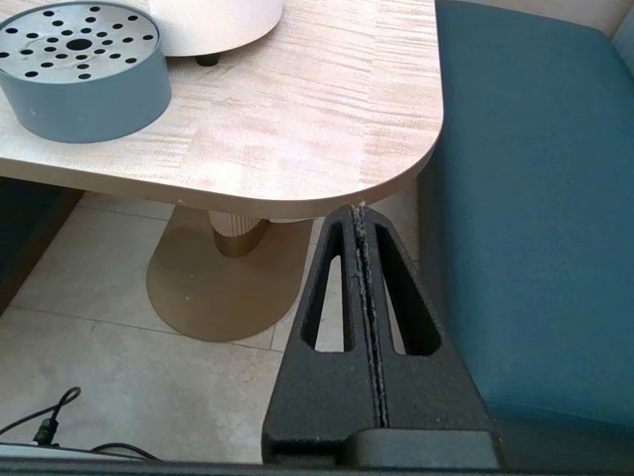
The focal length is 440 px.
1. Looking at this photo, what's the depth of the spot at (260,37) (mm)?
Approximately 449 millimeters
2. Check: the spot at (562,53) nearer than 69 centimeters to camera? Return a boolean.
False
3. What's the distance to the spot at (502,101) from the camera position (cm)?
Approximately 90.2 centimeters
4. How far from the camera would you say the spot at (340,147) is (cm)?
Approximately 34.6 centimeters
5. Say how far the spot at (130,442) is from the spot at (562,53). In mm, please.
Approximately 1282 millimeters
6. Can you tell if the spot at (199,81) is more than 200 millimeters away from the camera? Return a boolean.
True
